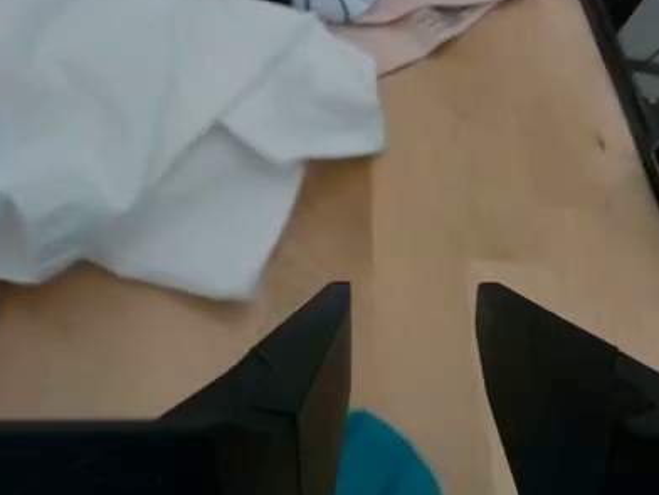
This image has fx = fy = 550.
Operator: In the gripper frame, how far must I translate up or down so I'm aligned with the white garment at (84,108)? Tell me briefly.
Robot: Move the gripper 1.0 in up.
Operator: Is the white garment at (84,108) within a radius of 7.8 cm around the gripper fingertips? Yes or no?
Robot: No
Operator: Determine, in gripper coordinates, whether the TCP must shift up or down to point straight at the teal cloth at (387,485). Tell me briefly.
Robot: It's down.
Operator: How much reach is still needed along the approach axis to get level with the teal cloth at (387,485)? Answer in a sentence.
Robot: For the fingertips to be even with the teal cloth at (387,485), the arm must advance 1.3 in.
